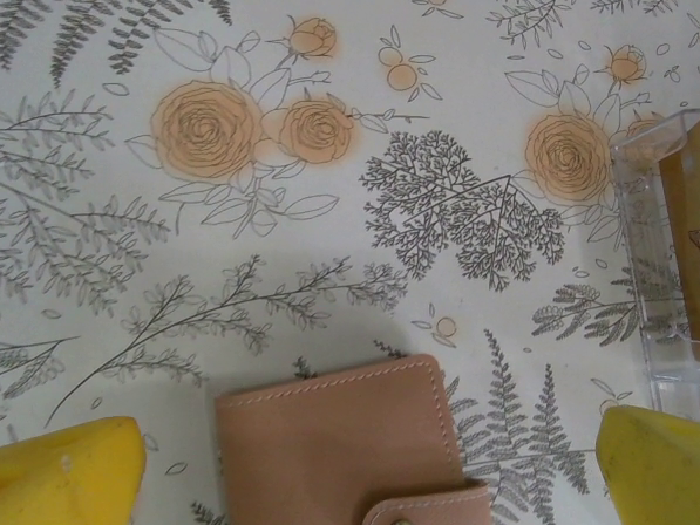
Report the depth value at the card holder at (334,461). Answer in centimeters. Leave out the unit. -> 14.2
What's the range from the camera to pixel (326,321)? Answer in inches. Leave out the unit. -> 6.6
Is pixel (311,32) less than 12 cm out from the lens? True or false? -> False.
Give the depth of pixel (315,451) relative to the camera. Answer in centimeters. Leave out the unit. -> 14.2
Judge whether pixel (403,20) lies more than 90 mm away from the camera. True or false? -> True.
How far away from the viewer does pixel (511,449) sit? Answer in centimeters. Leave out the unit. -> 16.8
